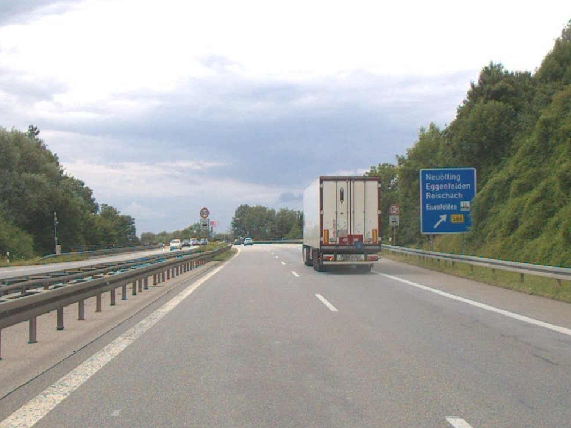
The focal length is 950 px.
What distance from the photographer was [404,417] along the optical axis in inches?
323

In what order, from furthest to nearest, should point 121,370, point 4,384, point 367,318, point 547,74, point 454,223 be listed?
1. point 547,74
2. point 454,223
3. point 367,318
4. point 121,370
5. point 4,384

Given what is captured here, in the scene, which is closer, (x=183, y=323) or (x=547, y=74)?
(x=183, y=323)

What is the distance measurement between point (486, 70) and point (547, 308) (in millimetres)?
46331

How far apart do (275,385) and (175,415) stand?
198cm

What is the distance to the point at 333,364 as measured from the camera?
11.6 metres

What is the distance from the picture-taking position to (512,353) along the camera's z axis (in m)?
12.9

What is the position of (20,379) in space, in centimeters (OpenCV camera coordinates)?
(-284, 169, 1007)

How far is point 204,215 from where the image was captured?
71.8 meters

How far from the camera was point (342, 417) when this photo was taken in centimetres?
812

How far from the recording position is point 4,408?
843cm

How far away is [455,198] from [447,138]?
518 inches

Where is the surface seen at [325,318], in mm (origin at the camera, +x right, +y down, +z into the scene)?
(772, 1927, 18346)

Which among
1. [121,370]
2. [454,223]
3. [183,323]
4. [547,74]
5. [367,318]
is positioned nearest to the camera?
[121,370]

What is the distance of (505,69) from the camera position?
2601 inches

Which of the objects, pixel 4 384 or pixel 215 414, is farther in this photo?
pixel 4 384

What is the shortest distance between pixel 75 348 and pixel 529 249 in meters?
33.1

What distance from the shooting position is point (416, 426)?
7791 millimetres

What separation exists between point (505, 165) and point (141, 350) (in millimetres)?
49725

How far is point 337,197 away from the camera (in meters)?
39.0

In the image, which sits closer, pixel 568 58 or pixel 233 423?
pixel 233 423

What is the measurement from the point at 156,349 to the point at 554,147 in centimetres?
4150

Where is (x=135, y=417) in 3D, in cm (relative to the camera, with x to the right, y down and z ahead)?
(-128, 166, 803)
